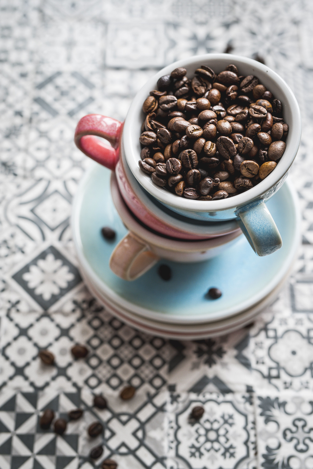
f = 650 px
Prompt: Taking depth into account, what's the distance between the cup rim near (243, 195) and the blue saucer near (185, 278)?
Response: Around 4.3in

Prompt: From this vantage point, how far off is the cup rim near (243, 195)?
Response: Around 12.4in

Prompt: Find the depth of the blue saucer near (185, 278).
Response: Around 16.1in

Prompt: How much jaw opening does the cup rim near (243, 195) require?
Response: Around 3.5in

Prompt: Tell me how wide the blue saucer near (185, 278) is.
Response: Around 5.2in

